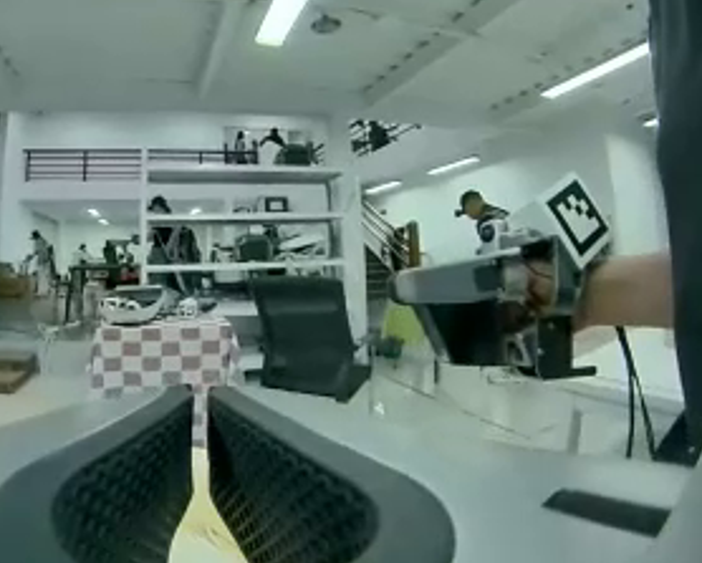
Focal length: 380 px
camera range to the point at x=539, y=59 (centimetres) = 368.7
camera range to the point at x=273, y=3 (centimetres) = 187.1
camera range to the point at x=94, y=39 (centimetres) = 216.2
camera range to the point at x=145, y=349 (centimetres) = 152.9
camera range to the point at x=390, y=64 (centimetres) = 369.7
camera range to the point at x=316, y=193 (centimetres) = 407.2
